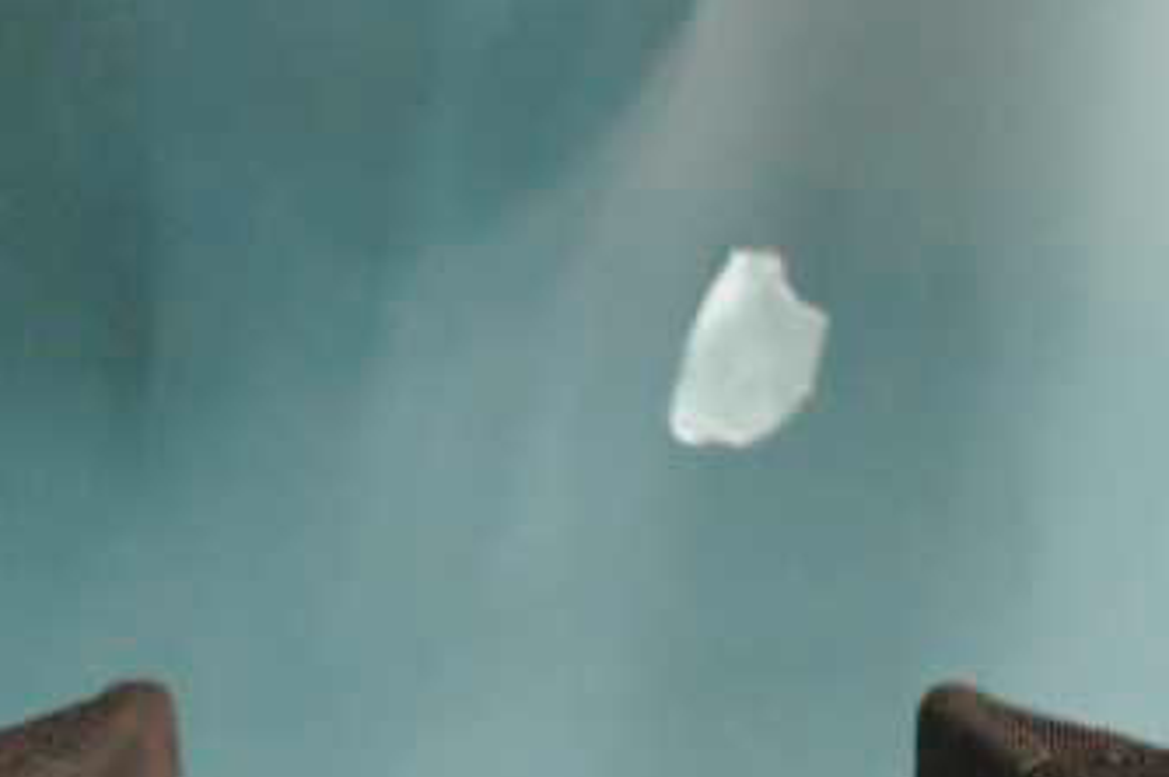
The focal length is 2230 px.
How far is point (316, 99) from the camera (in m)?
0.196
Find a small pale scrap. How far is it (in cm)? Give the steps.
Pixel: (747, 348)
Opposite edges: (725, 450), (781, 255)
Size in pixels = √((781 - 725)² + (450 - 255)²) = 203 px
True size ≈ 1.8 cm
Depth = focal length × true size / size in pixels = 2230 × 1.8 / 203 = 19.8 cm
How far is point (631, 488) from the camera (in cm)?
19.9
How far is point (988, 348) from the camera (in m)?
0.202
